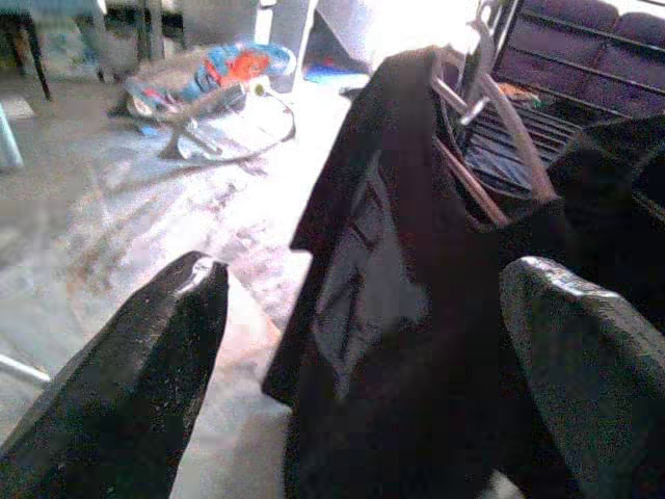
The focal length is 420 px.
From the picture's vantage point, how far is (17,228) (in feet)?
3.39

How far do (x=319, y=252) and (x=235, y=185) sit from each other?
90.4cm

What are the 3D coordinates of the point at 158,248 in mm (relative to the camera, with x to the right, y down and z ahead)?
(-451, 13, 1086)

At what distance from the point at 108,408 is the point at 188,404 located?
2.3 centimetres

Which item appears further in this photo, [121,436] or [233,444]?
[233,444]

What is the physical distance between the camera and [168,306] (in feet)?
0.24

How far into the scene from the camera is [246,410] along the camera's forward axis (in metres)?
0.82

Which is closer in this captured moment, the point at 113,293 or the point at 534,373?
the point at 534,373

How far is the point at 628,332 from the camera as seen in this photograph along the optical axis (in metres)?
0.07

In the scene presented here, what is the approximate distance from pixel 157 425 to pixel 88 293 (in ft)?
3.33

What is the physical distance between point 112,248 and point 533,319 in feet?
3.70

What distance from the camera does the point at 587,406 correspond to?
2.87 inches

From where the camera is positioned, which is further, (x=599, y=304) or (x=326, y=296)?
(x=326, y=296)

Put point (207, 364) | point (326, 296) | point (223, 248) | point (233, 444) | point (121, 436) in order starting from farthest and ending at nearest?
point (223, 248) > point (233, 444) > point (326, 296) > point (207, 364) > point (121, 436)

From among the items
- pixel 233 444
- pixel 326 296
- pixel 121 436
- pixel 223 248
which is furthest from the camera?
pixel 223 248

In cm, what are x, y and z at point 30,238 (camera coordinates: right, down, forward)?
(-73.1, -1.3, 101.7)

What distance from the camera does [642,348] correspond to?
0.07m

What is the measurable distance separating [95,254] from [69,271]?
0.244 ft

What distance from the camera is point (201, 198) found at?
1302 mm

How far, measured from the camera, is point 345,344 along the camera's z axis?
491 millimetres

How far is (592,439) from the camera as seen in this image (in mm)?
72

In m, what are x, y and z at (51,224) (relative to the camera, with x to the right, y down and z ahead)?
(-0.716, -0.050, 1.068)

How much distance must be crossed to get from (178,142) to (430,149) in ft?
3.89
